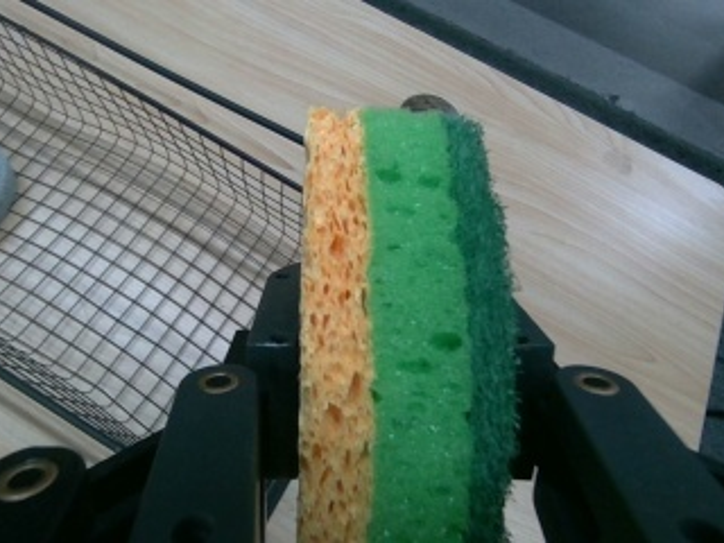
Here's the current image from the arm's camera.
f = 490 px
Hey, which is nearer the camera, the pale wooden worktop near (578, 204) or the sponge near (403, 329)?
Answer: the sponge
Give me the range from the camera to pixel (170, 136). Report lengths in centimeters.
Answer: 32.8 cm
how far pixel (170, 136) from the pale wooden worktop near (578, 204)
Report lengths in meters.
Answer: 0.298 m
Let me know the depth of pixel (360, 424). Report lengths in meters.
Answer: 0.061 m
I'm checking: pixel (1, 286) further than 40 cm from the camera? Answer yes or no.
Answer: no
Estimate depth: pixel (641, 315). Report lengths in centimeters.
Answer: 34.4 cm
